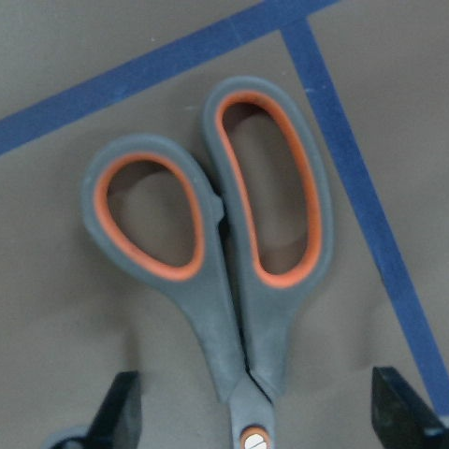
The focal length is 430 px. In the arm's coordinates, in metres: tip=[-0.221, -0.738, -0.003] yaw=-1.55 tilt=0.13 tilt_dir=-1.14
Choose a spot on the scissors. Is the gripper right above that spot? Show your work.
Scissors: pixel (248, 367)
Going straight down, the gripper lands at: (253, 382)
Gap right in the picture ≈ -0.004 m
Gap up in the picture ≈ 0.012 m
Picture right, in the arm's axes = (cos(yaw), sin(yaw)) = (cos(-1.55), sin(-1.55)) = (0.021, -1.000)
Picture up, in the arm's axes = (-sin(yaw), cos(yaw)) = (1.000, 0.021)
Move = gap right × picture right + gap up × picture up = -0.004 × (0.021, -1.000) + 0.012 × (1.000, 0.021) = (0.012, 0.004) m
Target = tip + move = (-0.221, -0.738) + (0.012, 0.004) = (-0.209, -0.734) m
Distance to move = √(0.012² + 0.004²) = 0.013 m
Lined up (within 0.02 m)? 0.013 < 0.02, so yes
